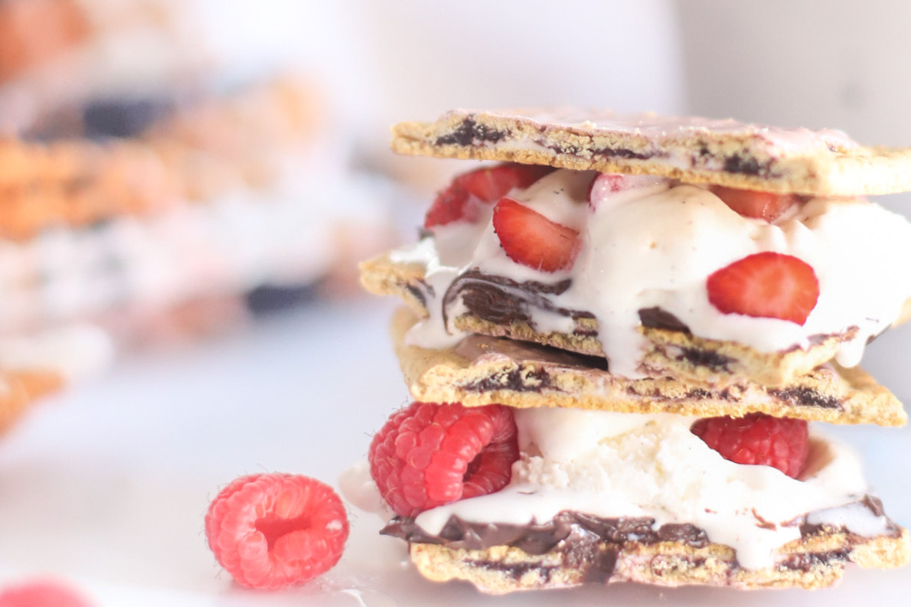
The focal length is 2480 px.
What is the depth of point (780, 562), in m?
0.355
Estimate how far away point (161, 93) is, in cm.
50.9
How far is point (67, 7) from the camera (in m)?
0.507
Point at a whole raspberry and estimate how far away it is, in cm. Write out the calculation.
Location: (443, 454)
Endpoints: (373, 473), (516, 435)
Apparent size = sqrt((516 - 373)^2 + (473 - 435)^2) = 148 px
Physical size: about 2.1 cm
Depth = focal length * physical size / apparent size = 2480 * 2.1 / 148 = 35.2 cm
